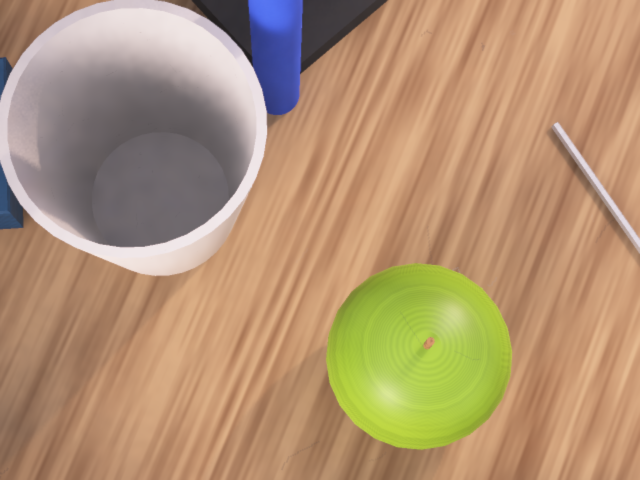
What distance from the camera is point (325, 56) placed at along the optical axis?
50.2 centimetres

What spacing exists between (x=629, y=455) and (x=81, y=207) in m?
0.21

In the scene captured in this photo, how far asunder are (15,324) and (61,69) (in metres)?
0.11

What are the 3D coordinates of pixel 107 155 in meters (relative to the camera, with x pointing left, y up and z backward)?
(0.076, 0.030, -0.488)

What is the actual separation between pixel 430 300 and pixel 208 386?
0.304 ft

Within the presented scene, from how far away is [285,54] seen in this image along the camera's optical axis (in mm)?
434

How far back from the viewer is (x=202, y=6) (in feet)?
1.63

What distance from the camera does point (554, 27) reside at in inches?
19.95

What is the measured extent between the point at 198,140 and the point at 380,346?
0.11 m

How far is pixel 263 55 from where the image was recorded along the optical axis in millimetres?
436

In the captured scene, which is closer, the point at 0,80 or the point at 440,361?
the point at 440,361

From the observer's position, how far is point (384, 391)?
0.43 meters

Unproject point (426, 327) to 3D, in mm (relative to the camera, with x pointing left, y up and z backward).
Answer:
(-33, -27, -427)

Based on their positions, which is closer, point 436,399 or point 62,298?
point 436,399

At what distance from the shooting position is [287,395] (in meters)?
0.48

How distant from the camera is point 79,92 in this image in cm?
43.8

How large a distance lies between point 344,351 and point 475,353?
4.1 centimetres

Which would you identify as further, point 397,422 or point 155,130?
point 155,130

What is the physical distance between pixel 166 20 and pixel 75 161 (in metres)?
0.08

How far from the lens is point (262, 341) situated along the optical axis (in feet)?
1.58

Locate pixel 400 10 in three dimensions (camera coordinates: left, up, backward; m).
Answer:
(-0.030, 0.085, -0.507)
